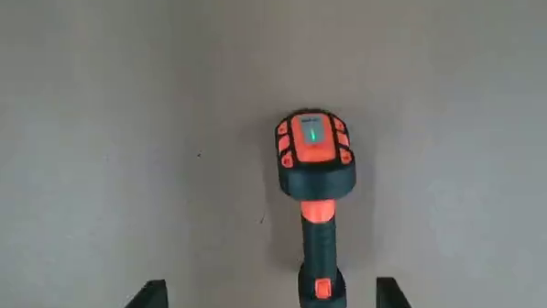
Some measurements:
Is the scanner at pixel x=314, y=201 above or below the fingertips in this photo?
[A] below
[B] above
[B]
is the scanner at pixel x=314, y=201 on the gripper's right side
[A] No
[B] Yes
[B]
